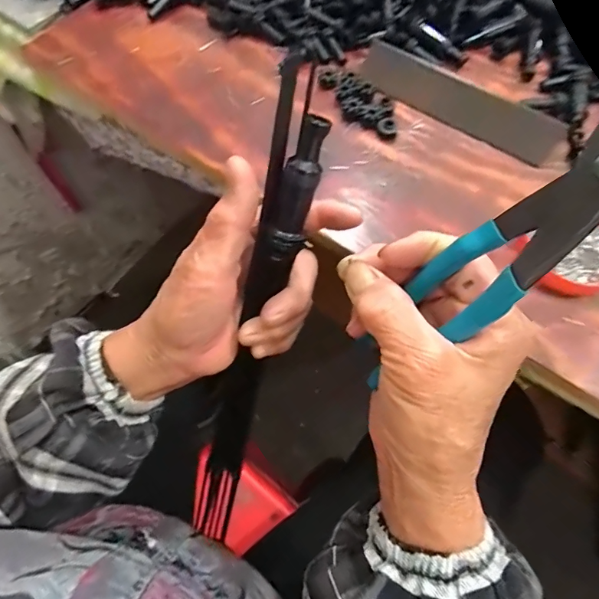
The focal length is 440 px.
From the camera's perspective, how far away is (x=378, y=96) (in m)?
0.415

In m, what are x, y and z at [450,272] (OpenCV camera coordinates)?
(0.071, -0.013, 0.207)

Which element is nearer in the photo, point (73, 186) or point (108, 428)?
point (108, 428)

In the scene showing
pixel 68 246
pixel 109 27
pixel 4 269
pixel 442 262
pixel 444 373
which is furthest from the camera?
pixel 68 246

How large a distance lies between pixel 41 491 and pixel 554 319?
0.353 meters

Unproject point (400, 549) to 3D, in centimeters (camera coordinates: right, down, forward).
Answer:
(4.9, 12.0, 21.1)

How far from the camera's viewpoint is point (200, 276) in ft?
0.730

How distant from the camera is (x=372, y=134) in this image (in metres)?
0.403

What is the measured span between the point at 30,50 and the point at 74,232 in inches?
22.53

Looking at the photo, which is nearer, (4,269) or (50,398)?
(50,398)

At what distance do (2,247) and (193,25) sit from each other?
2.057 feet

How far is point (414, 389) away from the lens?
0.184 meters

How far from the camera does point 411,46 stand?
1.428 feet

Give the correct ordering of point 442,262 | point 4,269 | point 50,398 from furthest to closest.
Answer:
point 4,269 > point 50,398 > point 442,262

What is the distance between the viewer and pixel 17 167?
0.781 m

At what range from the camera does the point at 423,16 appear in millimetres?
448

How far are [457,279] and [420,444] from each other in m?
0.077

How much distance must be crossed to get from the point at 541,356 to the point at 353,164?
21.5cm

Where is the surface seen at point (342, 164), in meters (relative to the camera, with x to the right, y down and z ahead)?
(0.038, -0.119, 0.386)

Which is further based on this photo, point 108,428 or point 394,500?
point 108,428

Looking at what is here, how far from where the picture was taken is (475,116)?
41.5 centimetres

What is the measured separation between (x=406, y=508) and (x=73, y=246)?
99.5 centimetres

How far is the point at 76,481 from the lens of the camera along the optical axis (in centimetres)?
26.4
